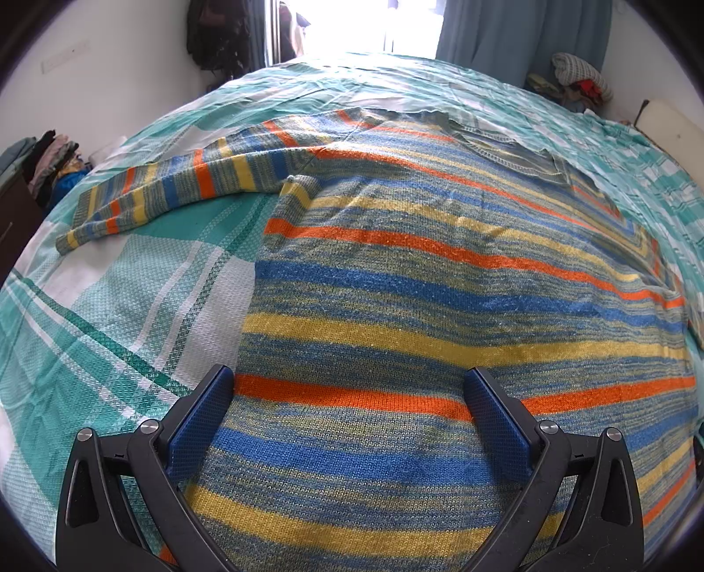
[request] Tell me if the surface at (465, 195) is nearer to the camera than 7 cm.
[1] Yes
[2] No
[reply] [2]
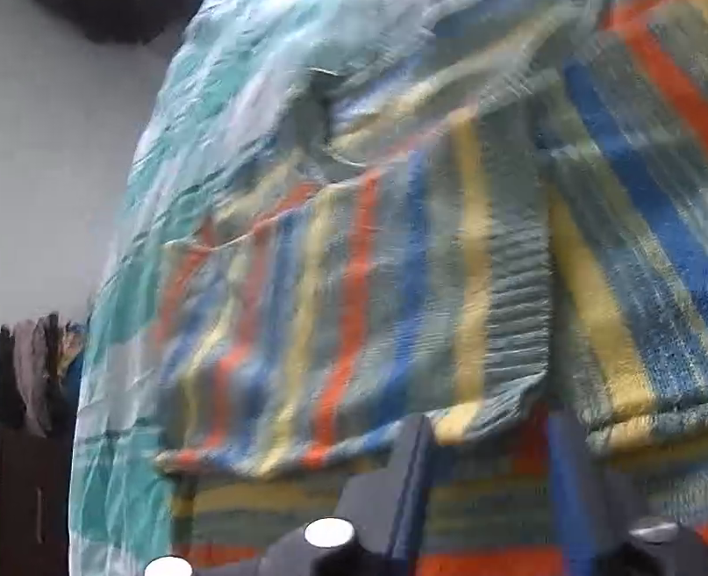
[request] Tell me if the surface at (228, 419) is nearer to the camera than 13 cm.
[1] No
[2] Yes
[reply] [1]
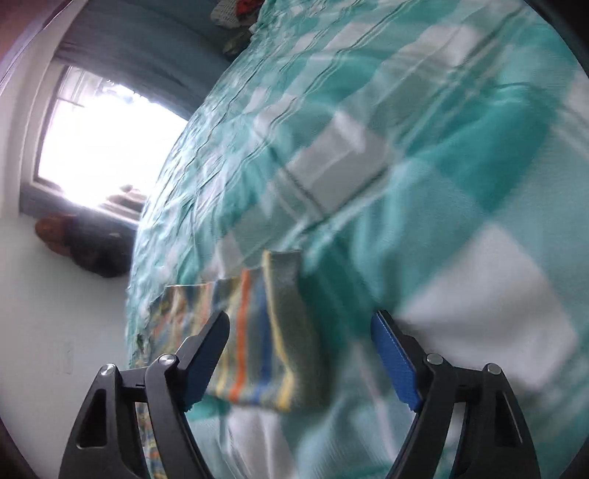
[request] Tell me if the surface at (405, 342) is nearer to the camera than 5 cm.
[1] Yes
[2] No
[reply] [2]
